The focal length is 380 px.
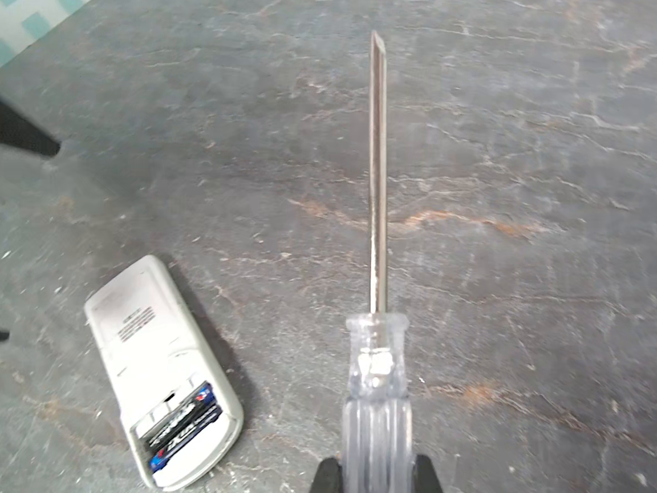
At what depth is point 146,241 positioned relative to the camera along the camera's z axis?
1.057 ft

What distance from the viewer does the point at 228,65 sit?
0.41m

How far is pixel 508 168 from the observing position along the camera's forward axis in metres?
0.26

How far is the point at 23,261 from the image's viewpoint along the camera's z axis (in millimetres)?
353

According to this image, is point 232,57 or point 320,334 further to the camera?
point 232,57

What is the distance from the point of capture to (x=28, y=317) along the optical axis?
1.044 ft

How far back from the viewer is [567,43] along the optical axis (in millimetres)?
296

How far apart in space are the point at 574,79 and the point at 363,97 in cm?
16.6

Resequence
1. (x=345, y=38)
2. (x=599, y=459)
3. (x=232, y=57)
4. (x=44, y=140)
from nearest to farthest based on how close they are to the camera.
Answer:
(x=599, y=459) → (x=44, y=140) → (x=345, y=38) → (x=232, y=57)

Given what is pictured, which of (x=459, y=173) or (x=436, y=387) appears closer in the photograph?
(x=436, y=387)

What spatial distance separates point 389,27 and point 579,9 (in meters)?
0.17

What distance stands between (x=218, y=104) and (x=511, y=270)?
0.30 m

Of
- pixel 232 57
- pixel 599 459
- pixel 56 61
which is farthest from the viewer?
pixel 56 61

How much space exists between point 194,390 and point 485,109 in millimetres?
270

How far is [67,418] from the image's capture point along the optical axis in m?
0.26

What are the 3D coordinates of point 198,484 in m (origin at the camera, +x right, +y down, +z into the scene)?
(-0.070, 0.123, 0.216)

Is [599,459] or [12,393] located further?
[12,393]

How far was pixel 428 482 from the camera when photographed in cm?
7.9

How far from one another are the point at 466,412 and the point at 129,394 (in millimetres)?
193

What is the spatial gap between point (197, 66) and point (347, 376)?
35.3 cm

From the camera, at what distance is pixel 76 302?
31.2 centimetres

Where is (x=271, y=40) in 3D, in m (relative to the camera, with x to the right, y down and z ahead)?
(-0.055, -0.196, 0.416)

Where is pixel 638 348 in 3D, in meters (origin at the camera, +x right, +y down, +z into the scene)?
(0.161, 0.050, 0.177)
